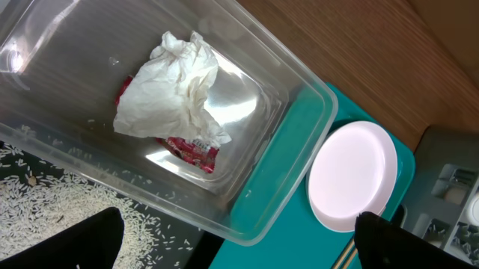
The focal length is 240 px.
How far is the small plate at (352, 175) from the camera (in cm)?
39.8
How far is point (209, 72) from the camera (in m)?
0.28
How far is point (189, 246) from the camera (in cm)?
33.5
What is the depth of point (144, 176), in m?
0.30
